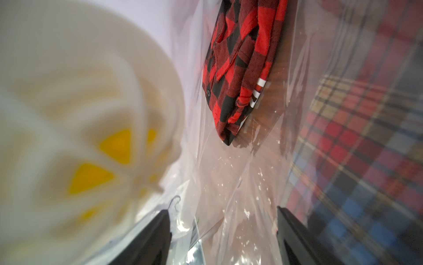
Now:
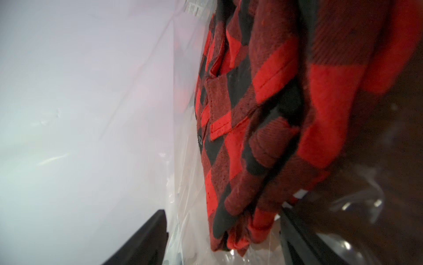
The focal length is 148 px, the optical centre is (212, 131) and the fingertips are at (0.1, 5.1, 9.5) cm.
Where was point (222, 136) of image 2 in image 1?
[224, 75]
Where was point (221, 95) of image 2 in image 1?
[223, 50]
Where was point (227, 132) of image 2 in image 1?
[227, 70]
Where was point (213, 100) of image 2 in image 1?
[218, 56]
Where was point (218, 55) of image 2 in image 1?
[221, 32]
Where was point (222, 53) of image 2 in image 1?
[223, 31]
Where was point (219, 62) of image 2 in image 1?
[221, 36]
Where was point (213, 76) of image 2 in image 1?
[218, 43]
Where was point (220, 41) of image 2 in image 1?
[222, 24]
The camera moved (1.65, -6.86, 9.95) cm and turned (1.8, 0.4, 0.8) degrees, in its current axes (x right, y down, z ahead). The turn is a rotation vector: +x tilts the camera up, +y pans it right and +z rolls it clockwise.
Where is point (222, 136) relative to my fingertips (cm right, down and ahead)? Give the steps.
Match in image 1: (224, 75)
Lens distortion: small, but non-square pixels can throw off triangulation
Depth ≈ 12.0 cm
Right of the camera = (x - centre x) · depth / focal length = (222 - 212) · 12.0 / 148 = 0.8 cm
Down from the camera = (y - centre y) · depth / focal length = (136 - 131) · 12.0 / 148 = 0.4 cm
Offset = (right, down, depth) - fingertips = (0.8, 0.4, 12.0) - (0.1, 5.1, 9.5) = (0.7, -4.7, 2.5) cm
Between the fingers? no
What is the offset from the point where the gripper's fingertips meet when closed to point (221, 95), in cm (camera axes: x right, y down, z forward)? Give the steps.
Match in image 1: (223, 50)
Lens distortion: small, but non-square pixels can throw off triangulation
Depth ≈ 12.5 cm
Right of the camera = (x - centre x) · depth / focal length = (221 - 212) · 12.5 / 148 = 0.8 cm
Down from the camera = (y - centre y) · depth / focal length = (95 - 131) · 12.5 / 148 = -3.0 cm
Offset = (right, down, depth) - fingertips = (0.8, -3.0, 12.5) - (0.1, 5.1, 9.5) = (0.7, -8.1, 3.0) cm
Between the fingers? no
